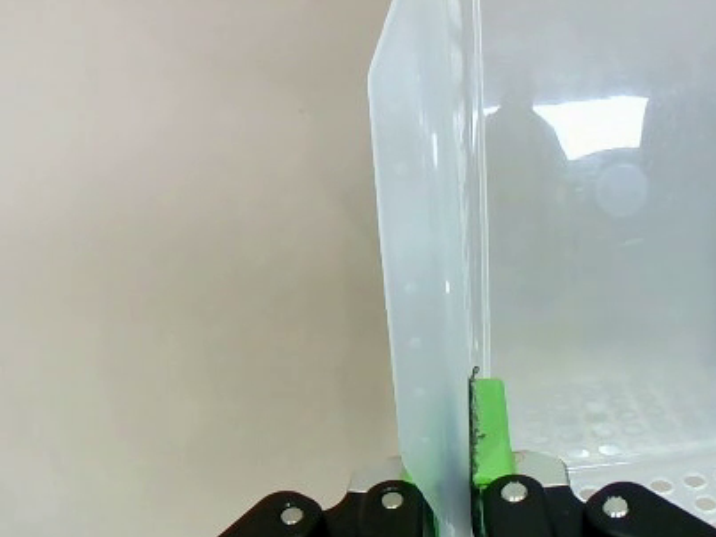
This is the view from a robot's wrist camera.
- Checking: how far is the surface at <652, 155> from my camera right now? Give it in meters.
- 0.190 meters
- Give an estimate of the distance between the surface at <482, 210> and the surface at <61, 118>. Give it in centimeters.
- 17.0 centimeters
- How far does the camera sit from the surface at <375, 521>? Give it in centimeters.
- 9.9 centimeters
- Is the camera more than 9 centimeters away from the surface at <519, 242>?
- Yes
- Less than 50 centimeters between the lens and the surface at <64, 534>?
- Yes
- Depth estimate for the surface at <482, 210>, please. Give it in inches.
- 8.1 inches
